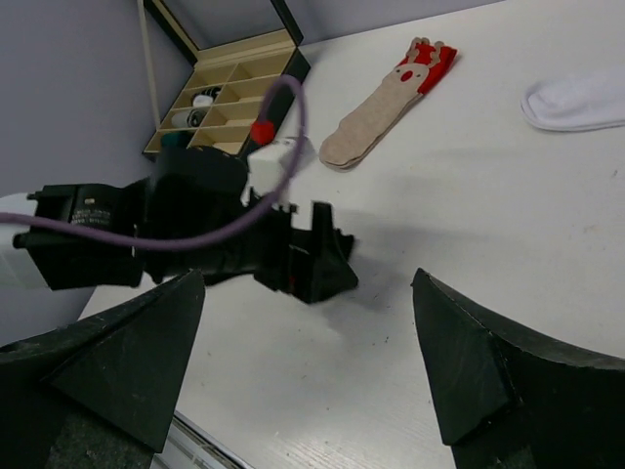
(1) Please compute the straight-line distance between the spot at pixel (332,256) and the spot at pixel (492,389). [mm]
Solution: 323mm
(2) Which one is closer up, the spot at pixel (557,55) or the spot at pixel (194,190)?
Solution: the spot at pixel (194,190)
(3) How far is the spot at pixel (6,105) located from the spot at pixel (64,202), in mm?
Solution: 542mm
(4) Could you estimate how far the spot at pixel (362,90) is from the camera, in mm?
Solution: 624mm
